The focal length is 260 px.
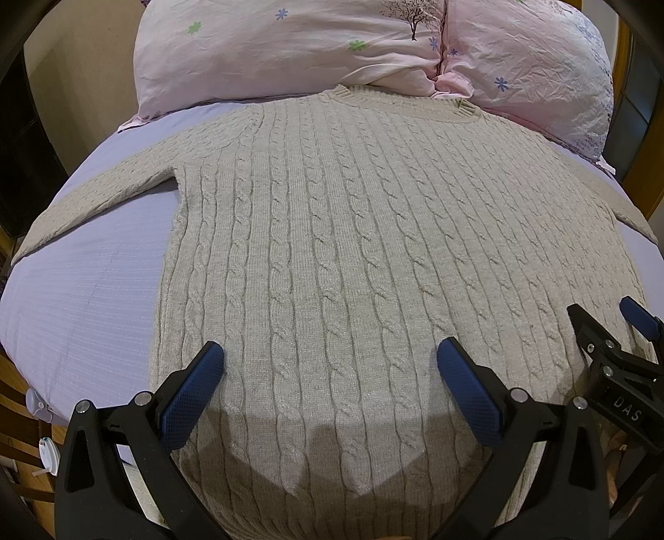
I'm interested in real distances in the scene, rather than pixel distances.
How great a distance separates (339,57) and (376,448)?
0.391 meters

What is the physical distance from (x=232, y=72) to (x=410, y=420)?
16.20 inches

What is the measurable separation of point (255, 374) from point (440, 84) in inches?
16.79

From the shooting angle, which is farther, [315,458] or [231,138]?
[231,138]

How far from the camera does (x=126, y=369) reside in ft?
0.327

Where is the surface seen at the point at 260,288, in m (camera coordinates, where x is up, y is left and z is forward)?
(-0.009, 0.036, 0.125)

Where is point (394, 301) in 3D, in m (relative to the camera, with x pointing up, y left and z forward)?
(-0.015, -0.030, 0.121)

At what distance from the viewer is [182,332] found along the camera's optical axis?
0.110 meters

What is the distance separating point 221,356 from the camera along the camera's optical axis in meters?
0.101

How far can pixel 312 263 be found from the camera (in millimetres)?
133

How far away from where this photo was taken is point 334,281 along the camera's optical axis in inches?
5.01

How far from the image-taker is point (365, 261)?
135 mm

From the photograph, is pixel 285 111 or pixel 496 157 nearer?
pixel 496 157

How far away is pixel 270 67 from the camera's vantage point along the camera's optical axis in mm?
254

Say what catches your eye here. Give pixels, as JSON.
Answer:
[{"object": "lavender bed sheet", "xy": [82, 291]}, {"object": "beige cable-knit sweater", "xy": [332, 233]}]

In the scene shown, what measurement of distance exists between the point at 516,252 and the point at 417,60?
0.310 metres

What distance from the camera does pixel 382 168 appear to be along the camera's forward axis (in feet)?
0.596

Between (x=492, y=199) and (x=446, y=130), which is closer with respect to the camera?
(x=492, y=199)
